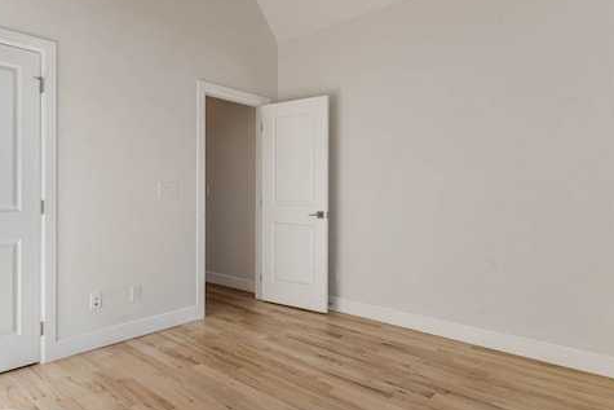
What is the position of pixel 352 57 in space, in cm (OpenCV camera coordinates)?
(45, -150, 429)

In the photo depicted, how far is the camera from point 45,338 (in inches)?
114

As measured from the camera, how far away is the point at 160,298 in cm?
365

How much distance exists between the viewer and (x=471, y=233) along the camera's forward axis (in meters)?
3.63

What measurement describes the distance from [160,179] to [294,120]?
1587mm

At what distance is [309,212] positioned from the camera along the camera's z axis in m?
4.39

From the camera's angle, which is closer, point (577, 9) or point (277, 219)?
point (577, 9)

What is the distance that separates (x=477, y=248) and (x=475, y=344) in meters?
0.78

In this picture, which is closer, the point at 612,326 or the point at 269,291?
the point at 612,326

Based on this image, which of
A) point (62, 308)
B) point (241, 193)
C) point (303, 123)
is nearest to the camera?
point (62, 308)

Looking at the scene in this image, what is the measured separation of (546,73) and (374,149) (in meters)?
1.52

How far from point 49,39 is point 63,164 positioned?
0.90 meters

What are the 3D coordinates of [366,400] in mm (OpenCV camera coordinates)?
(346, 1159, 2544)

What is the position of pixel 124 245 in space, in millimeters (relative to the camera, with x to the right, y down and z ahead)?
(-1509, 330, 3365)

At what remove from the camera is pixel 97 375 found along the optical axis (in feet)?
8.93

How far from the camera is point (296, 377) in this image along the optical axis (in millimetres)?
2829

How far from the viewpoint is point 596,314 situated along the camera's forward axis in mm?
3111

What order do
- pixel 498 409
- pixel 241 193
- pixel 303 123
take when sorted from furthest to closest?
pixel 241 193 > pixel 303 123 > pixel 498 409

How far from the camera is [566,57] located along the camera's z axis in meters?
3.17

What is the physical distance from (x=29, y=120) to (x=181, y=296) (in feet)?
6.38

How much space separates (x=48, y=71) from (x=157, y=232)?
4.94 ft

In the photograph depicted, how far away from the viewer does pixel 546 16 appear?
3.22 m

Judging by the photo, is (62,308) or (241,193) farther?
(241,193)
